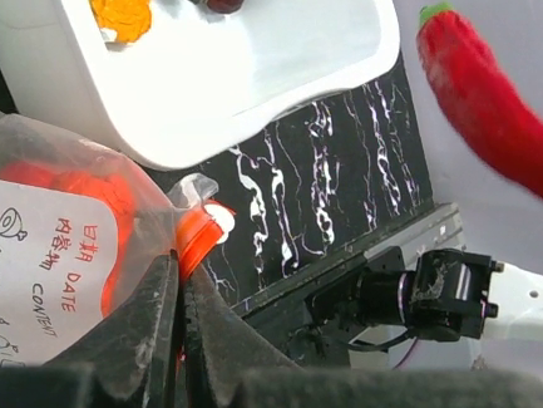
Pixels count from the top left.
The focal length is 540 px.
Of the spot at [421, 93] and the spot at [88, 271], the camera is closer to the spot at [88, 271].
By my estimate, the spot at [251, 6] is five hundred twenty-four millimetres from the camera.
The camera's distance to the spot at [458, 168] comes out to eight hundred fifty-seven millimetres.
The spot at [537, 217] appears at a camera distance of eight hundred twelve millimetres.
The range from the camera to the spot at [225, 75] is five hundred seventeen millimetres.
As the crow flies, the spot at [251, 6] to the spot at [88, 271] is four hundred thirty-two millimetres.
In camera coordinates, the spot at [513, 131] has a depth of two hundred twelve millimetres.
